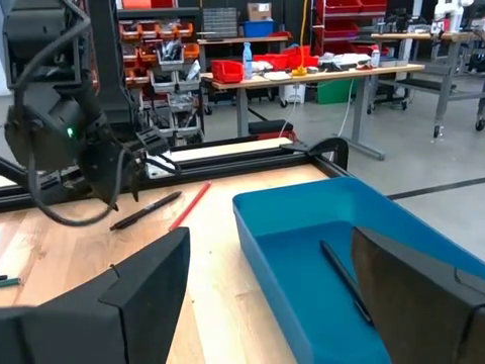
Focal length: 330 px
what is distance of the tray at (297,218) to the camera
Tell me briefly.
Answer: I'd say 46.3 cm.
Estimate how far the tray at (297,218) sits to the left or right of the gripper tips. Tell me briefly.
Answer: Roughly 7.3 cm right for the tray at (297,218).
